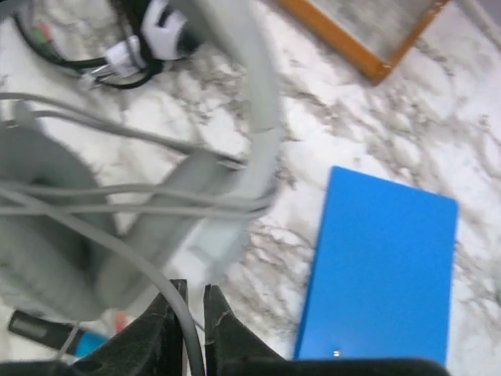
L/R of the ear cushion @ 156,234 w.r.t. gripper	Left.
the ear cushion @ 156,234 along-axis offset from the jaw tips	4.2 centimeters.
